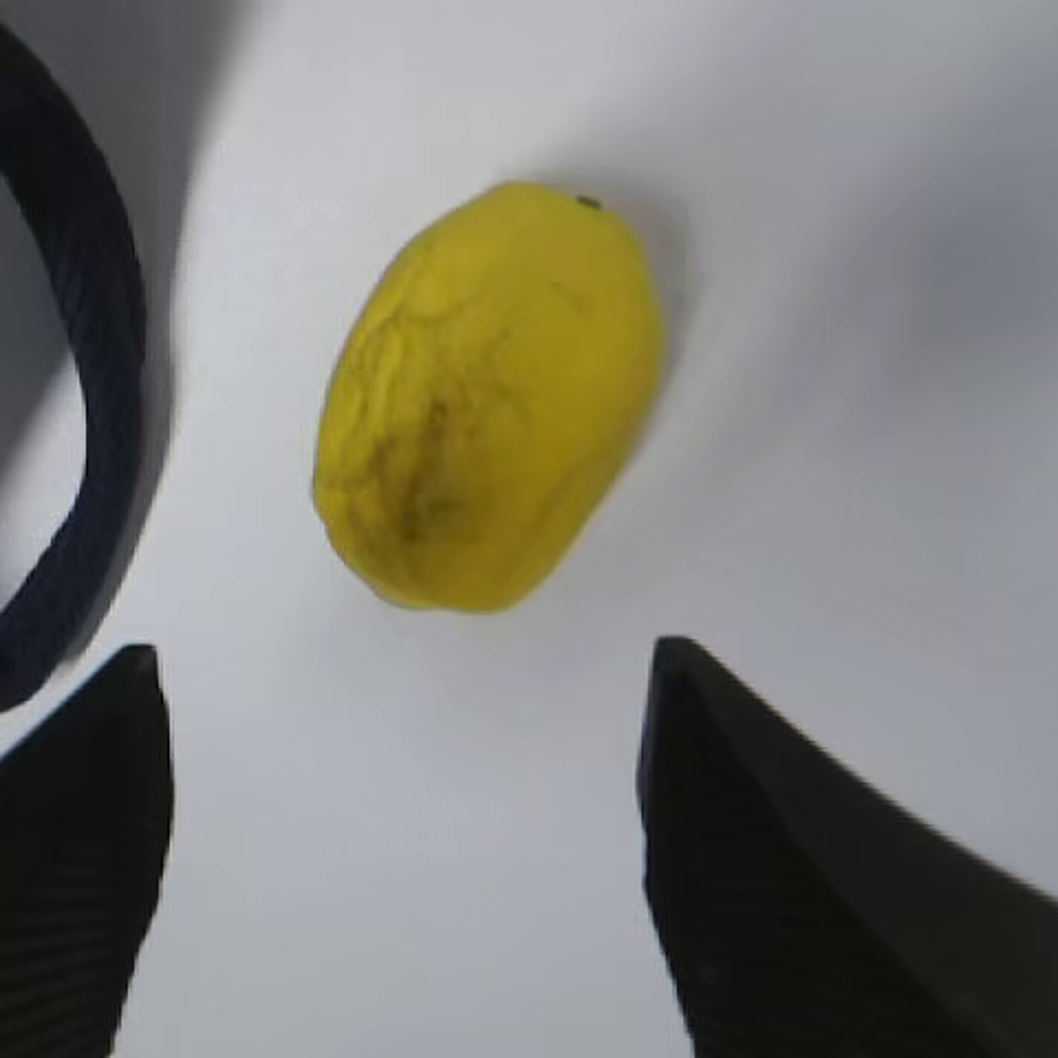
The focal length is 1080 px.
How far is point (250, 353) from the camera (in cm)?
19.4
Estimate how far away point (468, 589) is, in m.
0.159
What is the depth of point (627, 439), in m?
0.158
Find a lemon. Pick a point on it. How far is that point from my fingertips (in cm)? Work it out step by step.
Where the fingertips would meet: pixel (397, 715), depth ≈ 12.1 cm
Lemon: pixel (499, 369), depth ≈ 14.8 cm
Ahead = object depth − fingertip depth = 14.8 − 12.1 = 2.7 cm
Right of the fingertips ≈ 1.4 cm
Down from the fingertips ≈ -4.2 cm
Total distance = √(ahead² + right² + down²) = √(2.7² + 1.4² + (-4.2)²) = 5.2 cm
